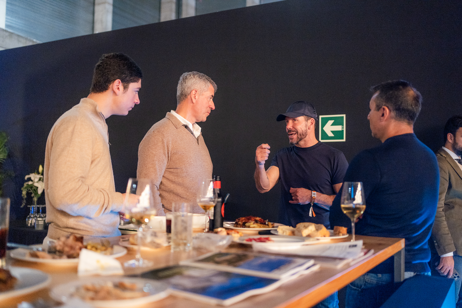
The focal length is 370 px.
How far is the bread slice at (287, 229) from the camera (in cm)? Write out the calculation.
Endpoints: (277, 229), (294, 231)
Real size ≈ 7.4 cm
Size in the image = √((294 - 277)² + (231 - 229)²) = 17 px
Depth = focal length · real size / size in the image = 370 · 7.4 / 17 = 161.1 cm
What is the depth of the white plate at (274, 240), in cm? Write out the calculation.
Endpoints: (235, 240), (319, 240)
Real size ≈ 31.2 cm
Size in the image = 319 - 235 = 84 px
Depth = focal length · real size / size in the image = 370 · 31.2 / 84 = 137.4 cm
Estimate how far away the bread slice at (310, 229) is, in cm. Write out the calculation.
Endpoints: (294, 229), (329, 232)
Real size ≈ 13.9 cm
Size in the image = √((329 - 294)² + (232 - 229)²) = 35 px
Depth = focal length · real size / size in the image = 370 · 13.9 / 35 = 146.9 cm
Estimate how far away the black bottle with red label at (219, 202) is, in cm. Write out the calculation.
Endpoints: (218, 175), (218, 227)
Real size ≈ 22.3 cm
Size in the image = 227 - 175 = 52 px
Depth = focal length · real size / size in the image = 370 · 22.3 / 52 = 158.7 cm
